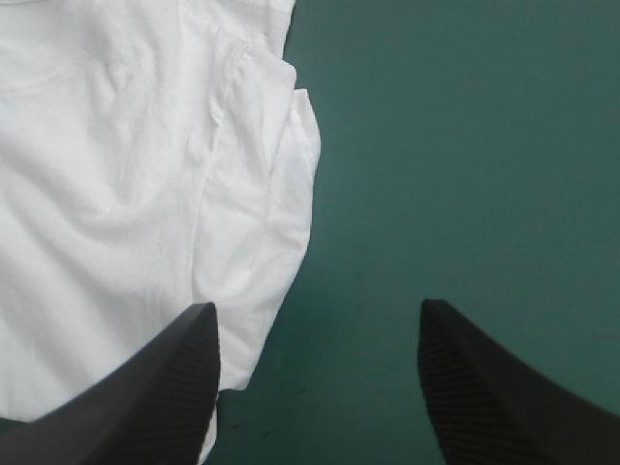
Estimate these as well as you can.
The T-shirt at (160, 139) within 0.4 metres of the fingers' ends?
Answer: Yes
